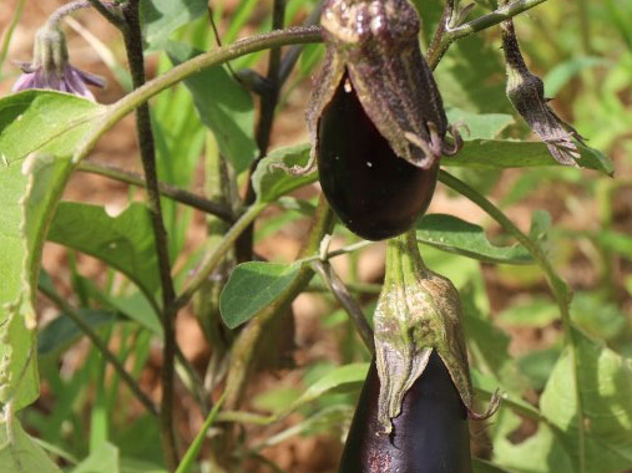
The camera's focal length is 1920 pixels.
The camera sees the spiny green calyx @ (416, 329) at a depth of 774 millimeters.
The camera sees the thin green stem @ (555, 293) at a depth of 874 millimeters.
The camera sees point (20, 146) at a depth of 778 millimeters.
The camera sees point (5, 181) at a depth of 780 millimeters.
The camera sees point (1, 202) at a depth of 780 millimeters.
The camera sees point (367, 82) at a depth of 693 millimeters.
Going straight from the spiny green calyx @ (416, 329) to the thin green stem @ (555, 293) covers 120 millimeters.
